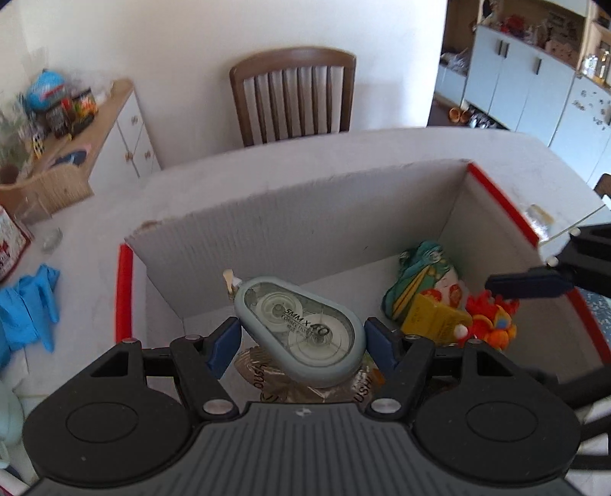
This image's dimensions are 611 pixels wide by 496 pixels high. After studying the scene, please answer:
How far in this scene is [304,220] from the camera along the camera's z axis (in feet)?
0.671

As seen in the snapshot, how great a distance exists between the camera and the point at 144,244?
16.8 centimetres

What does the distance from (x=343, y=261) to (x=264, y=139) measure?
0.885 meters

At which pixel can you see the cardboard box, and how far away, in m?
(290, 214), 0.197 m

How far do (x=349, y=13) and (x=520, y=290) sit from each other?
3.642 feet

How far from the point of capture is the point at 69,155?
0.418 metres

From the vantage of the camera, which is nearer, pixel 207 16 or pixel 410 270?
pixel 410 270

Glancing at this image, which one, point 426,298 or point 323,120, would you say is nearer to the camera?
point 426,298

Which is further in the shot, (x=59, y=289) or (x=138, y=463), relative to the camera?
(x=59, y=289)

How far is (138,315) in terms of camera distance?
142 millimetres

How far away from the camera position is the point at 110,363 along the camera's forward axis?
7.3cm

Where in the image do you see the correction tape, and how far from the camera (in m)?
[298, 328], 0.147 m

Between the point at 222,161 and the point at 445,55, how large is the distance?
2.981m

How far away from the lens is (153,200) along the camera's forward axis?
0.348 meters

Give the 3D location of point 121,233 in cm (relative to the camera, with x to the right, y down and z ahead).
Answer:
(-23.1, -2.6, 31.3)

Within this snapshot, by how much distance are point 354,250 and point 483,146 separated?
403mm

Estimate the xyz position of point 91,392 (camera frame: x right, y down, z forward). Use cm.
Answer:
(-5.4, 3.6, 5.2)

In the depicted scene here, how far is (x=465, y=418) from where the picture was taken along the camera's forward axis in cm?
4.8

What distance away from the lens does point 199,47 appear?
72.1 centimetres
